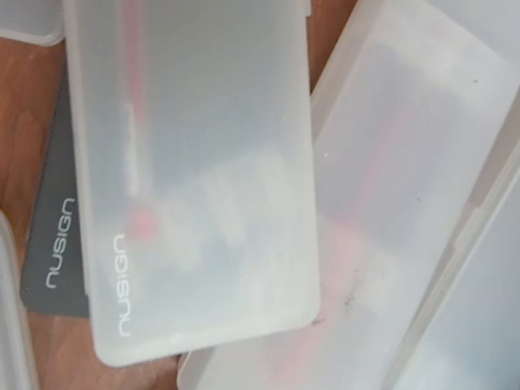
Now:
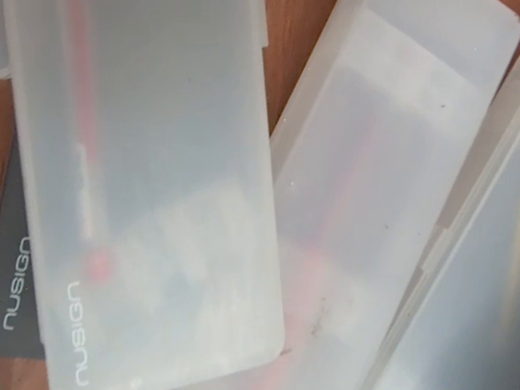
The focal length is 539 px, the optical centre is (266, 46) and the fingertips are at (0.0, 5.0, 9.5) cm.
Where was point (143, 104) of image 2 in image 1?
[186, 69]
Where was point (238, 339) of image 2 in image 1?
[275, 300]
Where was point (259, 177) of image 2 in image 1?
[299, 141]
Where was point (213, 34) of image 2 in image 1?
[257, 4]
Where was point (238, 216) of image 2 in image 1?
[277, 181]
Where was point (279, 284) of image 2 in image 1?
[316, 250]
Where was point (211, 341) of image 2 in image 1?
[248, 302]
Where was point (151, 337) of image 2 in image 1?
[191, 294]
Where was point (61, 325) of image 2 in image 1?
[106, 276]
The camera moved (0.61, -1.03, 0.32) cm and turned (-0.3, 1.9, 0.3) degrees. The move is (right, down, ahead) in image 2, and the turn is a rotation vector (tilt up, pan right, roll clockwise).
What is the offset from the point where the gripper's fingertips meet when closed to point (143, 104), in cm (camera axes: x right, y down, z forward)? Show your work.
Match in image 1: (186, 69)
Lens distortion: small
Without the rotation = (186, 69) rotated by (0.3, -1.9, -0.3) degrees = (168, 67)
Parallax in y = 67 − 104 = -37 px
Pixels from centre = 67 − 46 = 21 px
Depth = (focal length × move down − pixels from centre × move ahead) ÷ parallax = (539 × (-1.03) − 21 × 0.32) ÷ (-37) = (-555.17 − 6.72) ÷ (-37) = -561.89 ÷ (-37) = 15.2 cm
Right of the camera = (x − centre x) × depth ÷ focal length = (143 − 266) × 15.2 ÷ 539 = -3.5 cm
Down from the camera = (y − centre y) × depth ÷ focal length = (104 − 46) × 15.2 ÷ 539 = 1.6 cm
Offset = (right, down, depth) − fingertips = (-3.5, 1.6, 15.2) − (0.0, 5.0, 9.5) = (-3.5, -3.4, 5.7) cm
Between the fingers? no
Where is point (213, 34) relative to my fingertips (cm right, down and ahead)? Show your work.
Match in image 1: (257, 4)
Lens distortion: small, but non-square pixels can throw off triangulation
Depth ≈ 16.3 cm
Right of the camera = (x − centre x) × depth ÷ focal length = (213 − 266) × 16.3 ÷ 539 = -1.6 cm
Down from the camera = (y − centre y) × depth ÷ focal length = (34 − 46) × 16.3 ÷ 539 = -0.4 cm
Offset = (right, down, depth) − fingertips = (-1.6, -0.4, 16.3) − (0.0, 5.0, 9.5) = (-1.6, -5.4, 6.8) cm
Between the fingers? no
